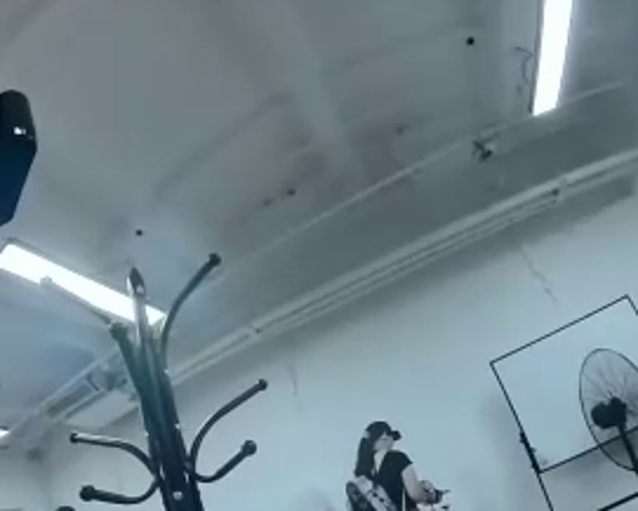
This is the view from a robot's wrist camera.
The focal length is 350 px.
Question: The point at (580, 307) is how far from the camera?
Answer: The camera sees the point at (580, 307) at a depth of 2.61 m.

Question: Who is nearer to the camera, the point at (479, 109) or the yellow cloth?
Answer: This image doesn't seem to have a yellow cloth in it.

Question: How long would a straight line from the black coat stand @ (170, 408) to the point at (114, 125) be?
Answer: Measured in 3D, the distance from the black coat stand @ (170, 408) to the point at (114, 125) is 2.42 m.

